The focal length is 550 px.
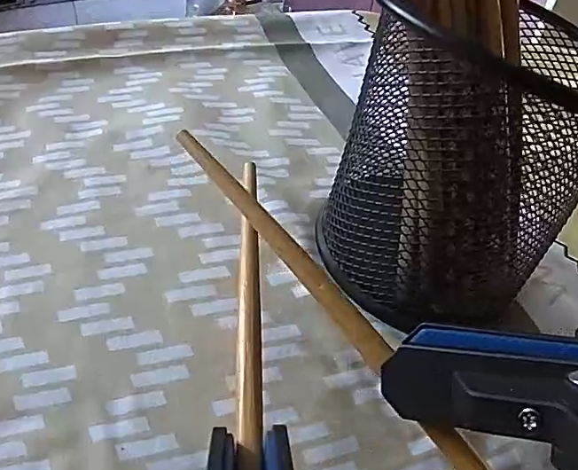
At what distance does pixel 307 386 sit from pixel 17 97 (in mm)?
191

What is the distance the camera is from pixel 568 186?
0.137 meters

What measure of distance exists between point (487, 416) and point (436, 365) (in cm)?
1.7

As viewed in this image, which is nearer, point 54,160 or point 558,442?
point 558,442

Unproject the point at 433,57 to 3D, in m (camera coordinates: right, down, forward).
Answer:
(0.035, -0.044, 0.126)

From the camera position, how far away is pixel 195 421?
0.457ft

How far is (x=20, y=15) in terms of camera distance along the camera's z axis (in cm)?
193.6

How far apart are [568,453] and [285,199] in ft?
0.486

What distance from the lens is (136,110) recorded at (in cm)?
23.9

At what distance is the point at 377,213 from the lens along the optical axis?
163mm

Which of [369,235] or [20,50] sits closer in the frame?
[369,235]

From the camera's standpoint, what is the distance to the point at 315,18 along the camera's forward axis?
1.093 ft

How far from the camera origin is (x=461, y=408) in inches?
4.16

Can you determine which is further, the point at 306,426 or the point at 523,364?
the point at 306,426

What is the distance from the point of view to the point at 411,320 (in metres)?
0.174

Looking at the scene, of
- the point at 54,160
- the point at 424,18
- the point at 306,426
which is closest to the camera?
the point at 424,18

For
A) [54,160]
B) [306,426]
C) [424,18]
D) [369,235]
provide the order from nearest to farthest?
[424,18], [306,426], [369,235], [54,160]

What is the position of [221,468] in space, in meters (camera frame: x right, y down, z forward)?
(-0.013, 0.044, 0.097)

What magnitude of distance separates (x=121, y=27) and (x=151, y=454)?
0.796 ft

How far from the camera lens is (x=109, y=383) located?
0.142 metres

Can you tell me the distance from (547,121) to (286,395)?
102 mm

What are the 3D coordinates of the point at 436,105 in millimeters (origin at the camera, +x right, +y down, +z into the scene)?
(37, -33, 132)

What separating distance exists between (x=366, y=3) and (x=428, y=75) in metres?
1.019
